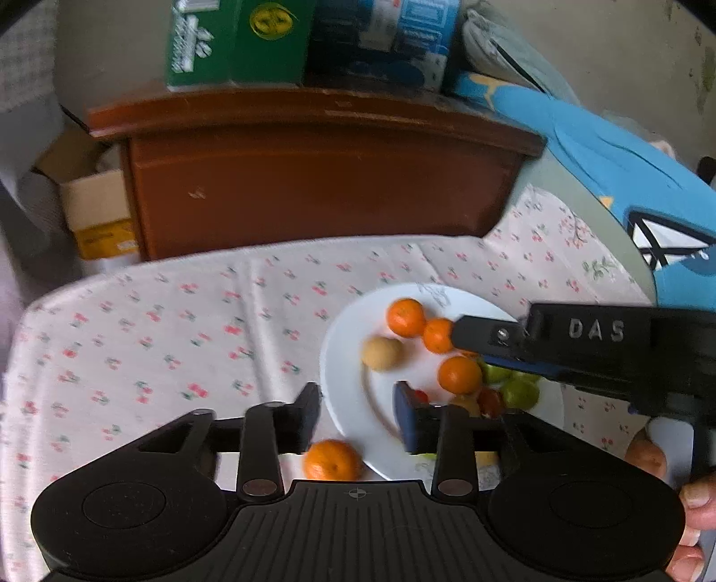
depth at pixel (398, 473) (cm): 18.2
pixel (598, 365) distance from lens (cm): 8.6
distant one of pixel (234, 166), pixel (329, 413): pixel (234, 166)
